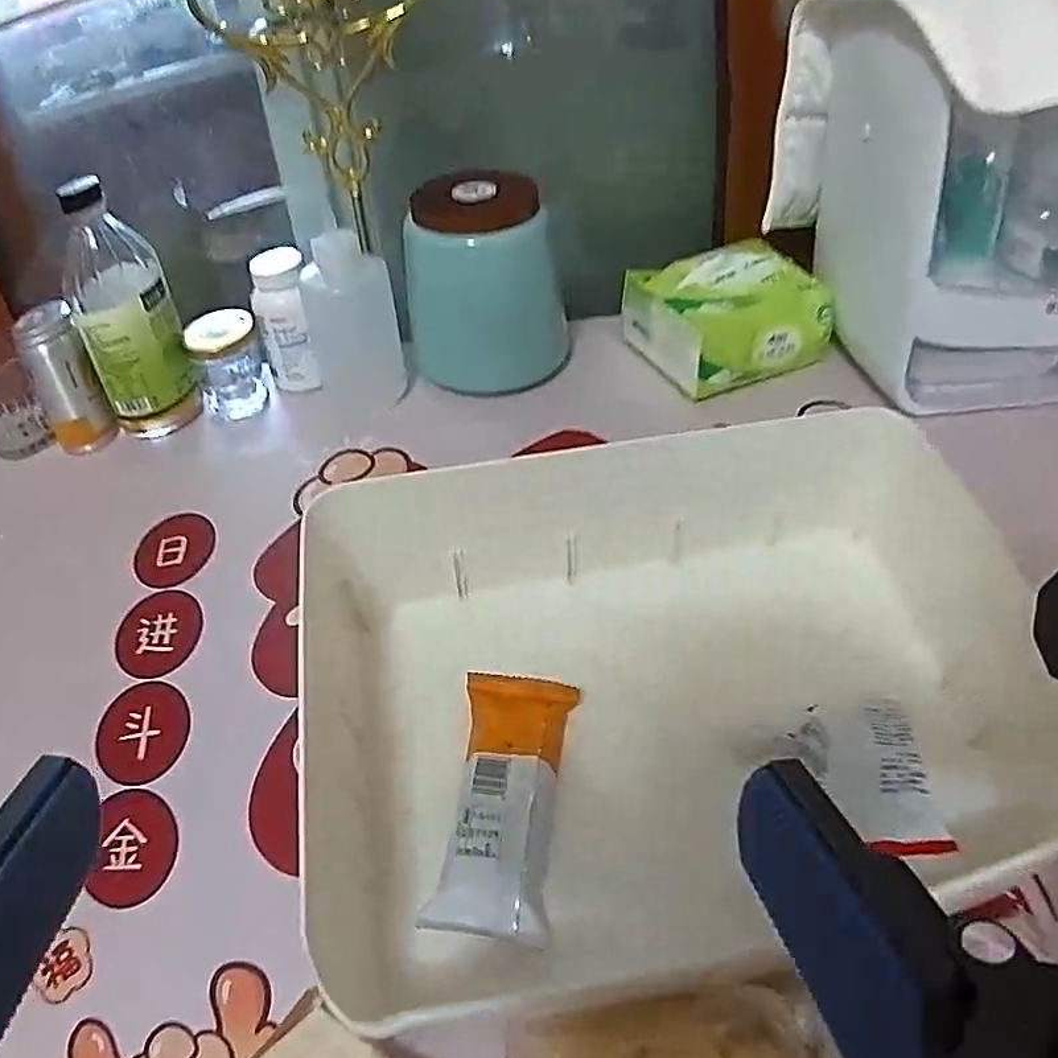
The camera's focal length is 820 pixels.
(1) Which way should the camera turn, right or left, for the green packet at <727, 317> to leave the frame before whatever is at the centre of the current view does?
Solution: left
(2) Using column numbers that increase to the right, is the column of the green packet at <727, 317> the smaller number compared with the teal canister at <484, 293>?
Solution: no
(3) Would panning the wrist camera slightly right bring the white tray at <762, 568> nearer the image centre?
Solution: yes
